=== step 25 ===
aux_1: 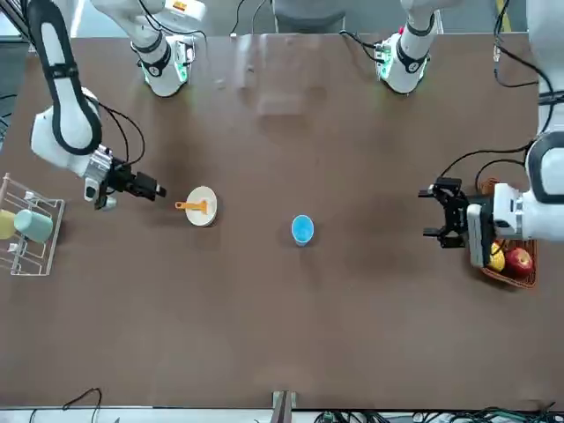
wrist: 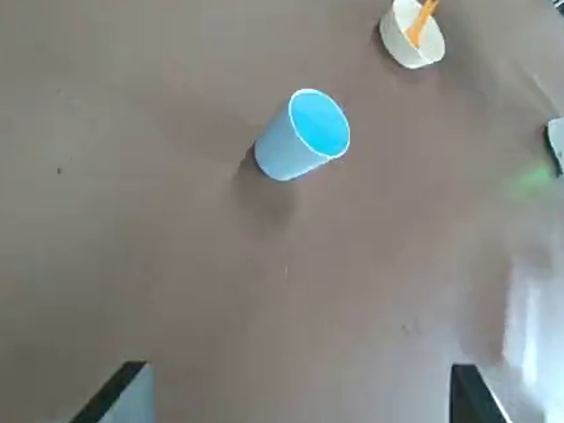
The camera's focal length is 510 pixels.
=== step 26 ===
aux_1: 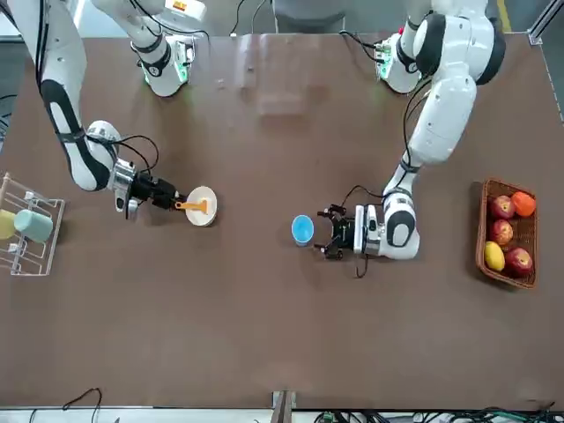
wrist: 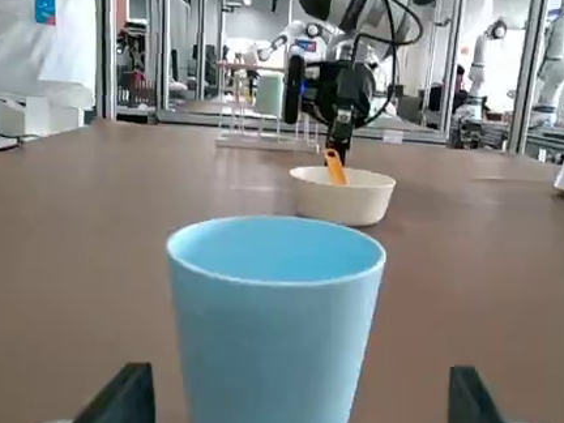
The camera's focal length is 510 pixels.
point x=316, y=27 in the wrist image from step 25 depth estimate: 69.9 centimeters
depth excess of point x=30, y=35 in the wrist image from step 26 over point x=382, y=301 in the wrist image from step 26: 121.4 centimeters
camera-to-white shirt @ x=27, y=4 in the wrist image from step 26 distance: 153.0 centimeters
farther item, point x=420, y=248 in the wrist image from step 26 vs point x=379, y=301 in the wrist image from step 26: point x=420, y=248 in the wrist image from step 26
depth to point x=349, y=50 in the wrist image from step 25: 72.3 centimeters
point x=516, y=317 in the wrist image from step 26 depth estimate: 33.3 centimeters
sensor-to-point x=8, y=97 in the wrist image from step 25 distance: 42.2 centimeters
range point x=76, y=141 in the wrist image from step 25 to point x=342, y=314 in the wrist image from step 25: 30.6 centimeters
